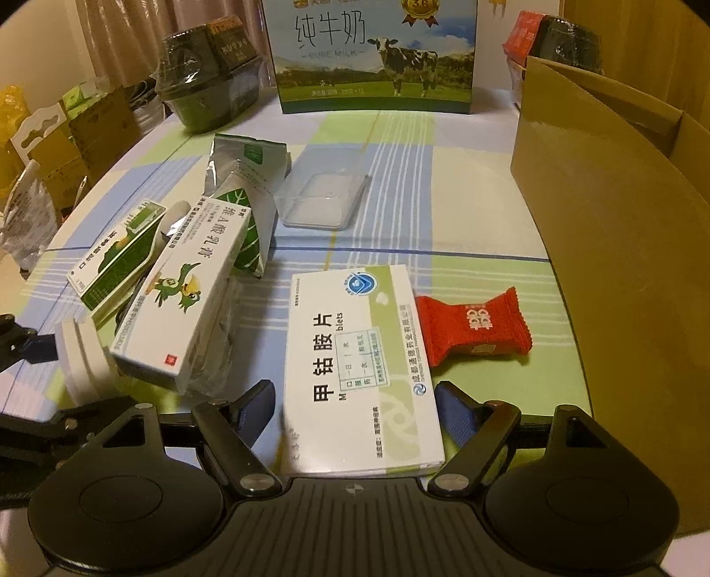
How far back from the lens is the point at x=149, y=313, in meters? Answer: about 0.140m
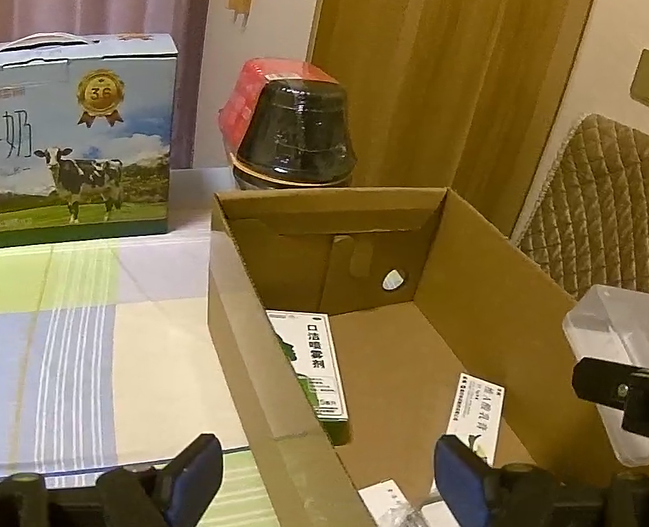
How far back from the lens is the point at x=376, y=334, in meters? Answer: about 0.466m
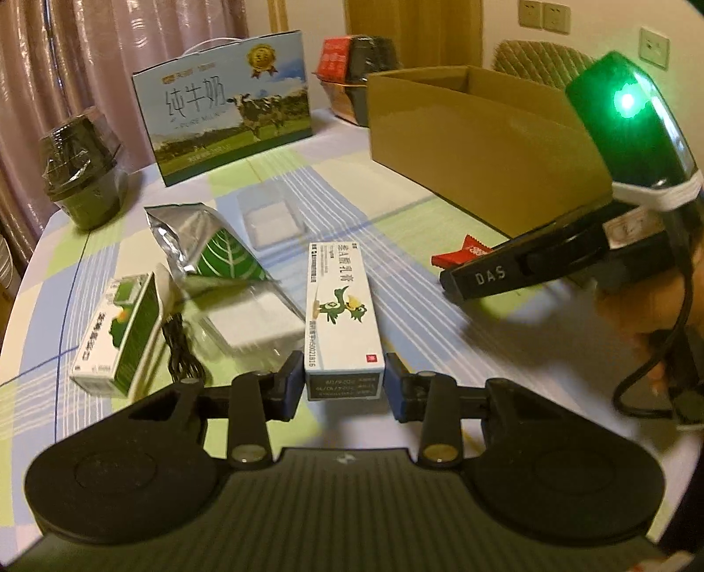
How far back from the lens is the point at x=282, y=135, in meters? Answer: about 0.517m
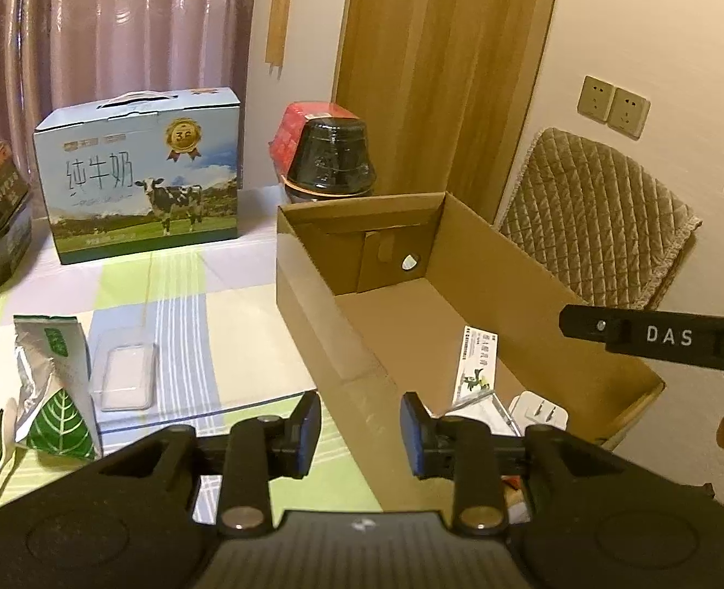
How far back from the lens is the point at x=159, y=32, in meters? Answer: about 1.028m
